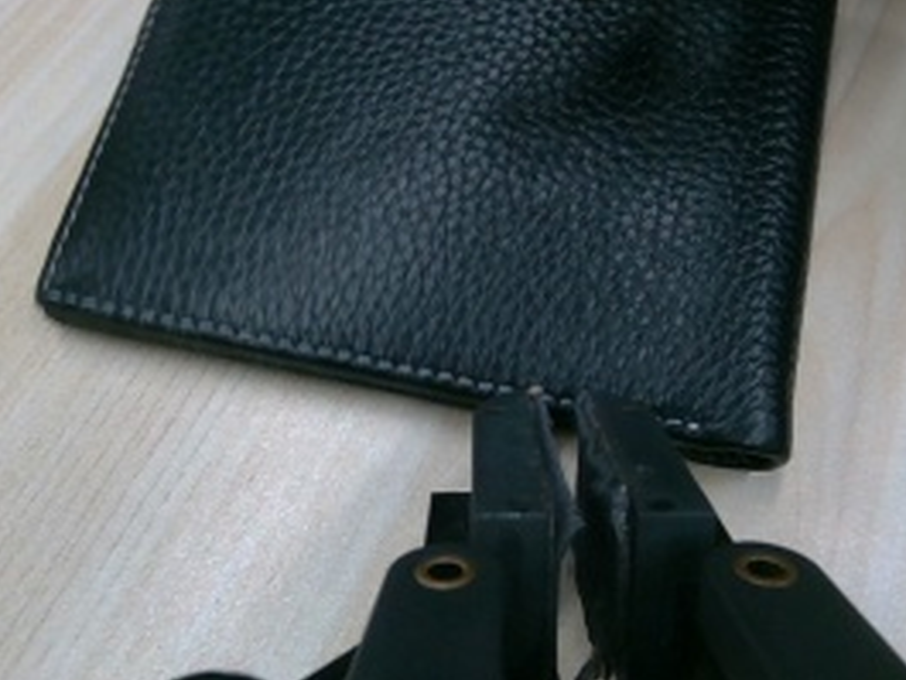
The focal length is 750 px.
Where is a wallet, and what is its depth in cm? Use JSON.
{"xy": [442, 193], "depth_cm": 12.1}
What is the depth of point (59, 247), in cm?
11.6
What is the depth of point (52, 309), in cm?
11.4
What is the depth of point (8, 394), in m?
0.116
